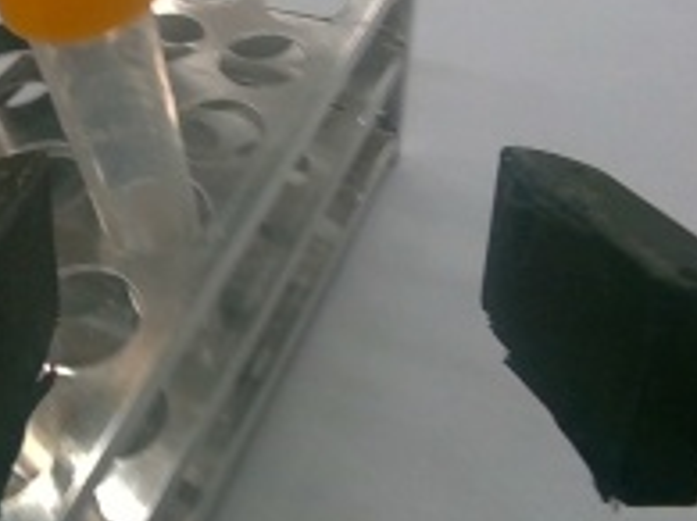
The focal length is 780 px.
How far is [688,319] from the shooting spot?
3.08 inches

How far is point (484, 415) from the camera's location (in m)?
0.196

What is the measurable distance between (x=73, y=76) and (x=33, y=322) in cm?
3.3

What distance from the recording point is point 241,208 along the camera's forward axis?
13.4 cm

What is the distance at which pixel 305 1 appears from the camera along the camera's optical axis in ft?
0.571

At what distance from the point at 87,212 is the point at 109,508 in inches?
1.99

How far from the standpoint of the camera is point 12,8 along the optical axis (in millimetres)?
86

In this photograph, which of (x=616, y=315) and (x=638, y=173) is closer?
(x=616, y=315)

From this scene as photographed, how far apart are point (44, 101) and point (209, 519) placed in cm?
9.8

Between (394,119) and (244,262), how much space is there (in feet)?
0.299

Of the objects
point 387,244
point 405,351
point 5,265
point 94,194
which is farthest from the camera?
point 387,244

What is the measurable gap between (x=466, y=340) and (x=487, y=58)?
0.121 meters

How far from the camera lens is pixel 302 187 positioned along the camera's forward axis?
0.180 metres

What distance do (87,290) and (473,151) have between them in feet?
0.528

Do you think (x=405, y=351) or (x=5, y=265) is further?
(x=405, y=351)

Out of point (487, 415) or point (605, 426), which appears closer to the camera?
point (605, 426)

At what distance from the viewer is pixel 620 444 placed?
85 mm

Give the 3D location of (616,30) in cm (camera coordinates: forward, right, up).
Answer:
(29.8, 9.6, 8.4)

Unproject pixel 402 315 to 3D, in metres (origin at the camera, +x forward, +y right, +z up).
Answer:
(0.213, 0.013, -0.014)

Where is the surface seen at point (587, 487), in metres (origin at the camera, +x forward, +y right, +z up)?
(0.187, 0.052, -0.050)

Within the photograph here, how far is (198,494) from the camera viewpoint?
162 millimetres

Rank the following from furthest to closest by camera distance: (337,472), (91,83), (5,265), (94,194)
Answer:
(337,472) > (94,194) > (91,83) > (5,265)

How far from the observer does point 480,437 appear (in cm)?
19.3
